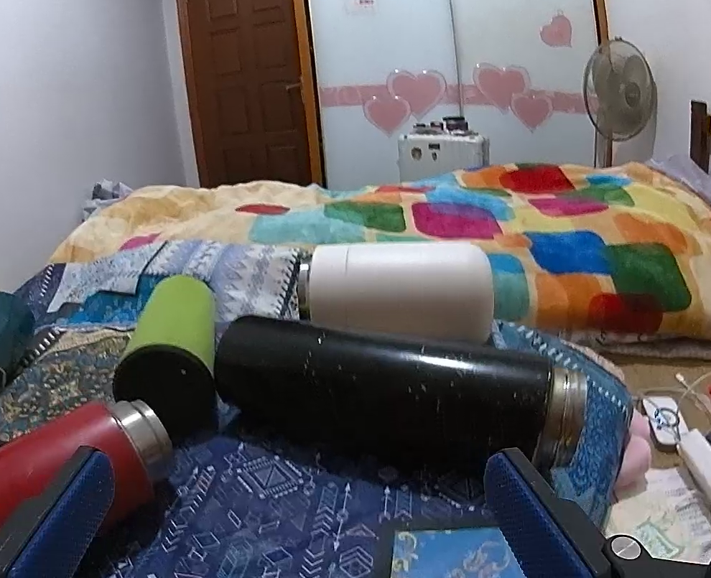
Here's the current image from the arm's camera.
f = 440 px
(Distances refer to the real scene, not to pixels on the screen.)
Q: What is the distance between the point at (293, 110) and the point at (505, 235), measured point to point?
A: 2.25 metres
Q: What is the distance between the point at (192, 514) and the point at (3, 266), measured point to point?
A: 1.60 metres
Q: What is the distance between the point at (116, 159) and the point at (528, 544), measured point to point?
A: 2.42 metres
Q: At what distance from the camera does the point at (116, 159) appear?
A: 2.01 metres
Q: Which is farther from the spot the photo was taken from, the point at (528, 544) or the point at (3, 266)?
A: the point at (3, 266)
